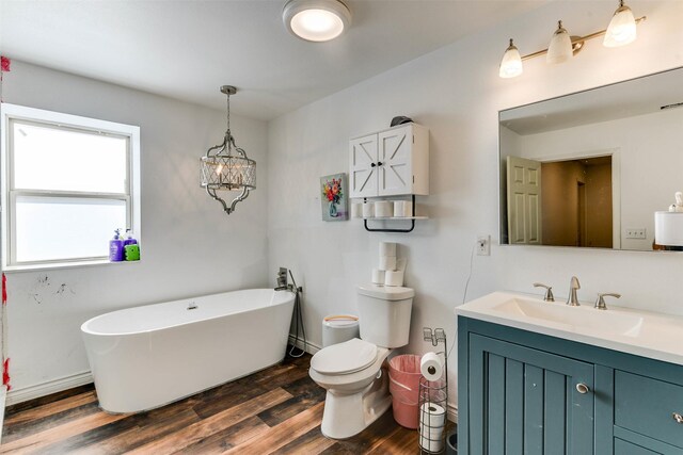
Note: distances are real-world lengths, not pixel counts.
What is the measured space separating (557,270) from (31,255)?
3.67m

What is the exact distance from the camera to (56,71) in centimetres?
243

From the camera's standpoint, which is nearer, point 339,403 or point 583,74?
point 583,74

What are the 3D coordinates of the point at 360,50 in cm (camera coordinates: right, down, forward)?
(12, -117, 214)

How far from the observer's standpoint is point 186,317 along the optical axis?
298cm

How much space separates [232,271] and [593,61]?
10.7 feet

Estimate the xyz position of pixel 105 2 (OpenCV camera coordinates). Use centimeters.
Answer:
(-121, -115, 166)

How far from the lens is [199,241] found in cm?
320

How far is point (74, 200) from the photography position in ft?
9.04

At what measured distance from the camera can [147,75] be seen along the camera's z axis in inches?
98.0

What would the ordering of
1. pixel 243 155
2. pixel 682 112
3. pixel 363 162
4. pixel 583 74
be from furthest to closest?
pixel 243 155, pixel 363 162, pixel 583 74, pixel 682 112

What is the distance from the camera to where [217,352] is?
8.22 feet

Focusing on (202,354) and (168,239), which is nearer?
(202,354)

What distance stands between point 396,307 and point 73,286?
2473mm

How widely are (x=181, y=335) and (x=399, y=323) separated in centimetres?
154

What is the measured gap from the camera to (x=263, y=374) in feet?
9.04

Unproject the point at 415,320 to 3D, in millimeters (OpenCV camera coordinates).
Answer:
(522, 653, 2281)

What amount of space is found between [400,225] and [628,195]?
127 cm

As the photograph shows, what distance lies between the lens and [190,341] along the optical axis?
7.74ft

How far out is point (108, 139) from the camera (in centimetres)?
291

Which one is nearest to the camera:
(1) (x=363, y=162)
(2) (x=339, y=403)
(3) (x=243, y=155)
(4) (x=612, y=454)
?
(4) (x=612, y=454)

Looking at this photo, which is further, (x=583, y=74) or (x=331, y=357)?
(x=331, y=357)

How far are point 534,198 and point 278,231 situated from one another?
2.52 m
